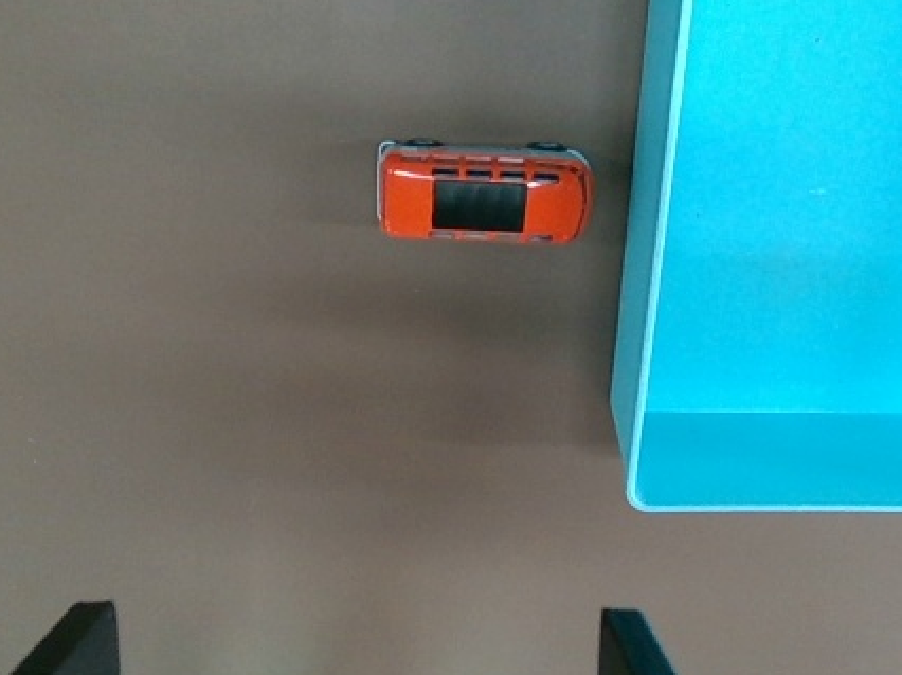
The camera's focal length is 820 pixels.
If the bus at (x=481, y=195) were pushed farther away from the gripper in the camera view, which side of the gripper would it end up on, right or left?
right

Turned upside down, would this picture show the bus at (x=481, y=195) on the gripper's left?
yes

